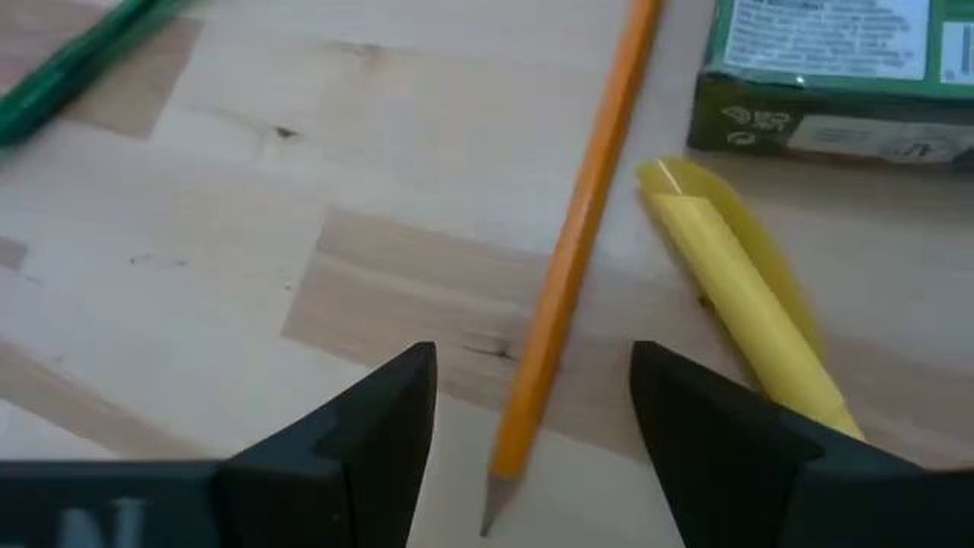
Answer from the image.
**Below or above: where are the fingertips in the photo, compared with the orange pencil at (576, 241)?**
below

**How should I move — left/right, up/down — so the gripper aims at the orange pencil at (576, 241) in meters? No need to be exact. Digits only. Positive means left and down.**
-0.01, -0.02

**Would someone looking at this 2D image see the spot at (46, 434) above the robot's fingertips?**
no

